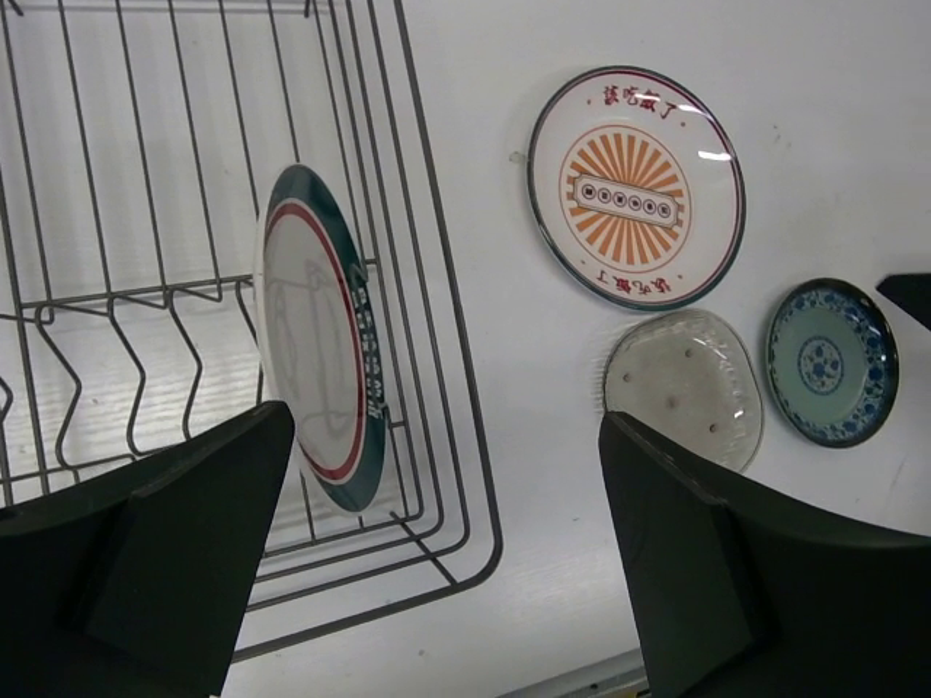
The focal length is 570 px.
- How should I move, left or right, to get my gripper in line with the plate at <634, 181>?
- Should be right.
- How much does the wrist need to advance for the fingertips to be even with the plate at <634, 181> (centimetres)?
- Still 32.7 cm.
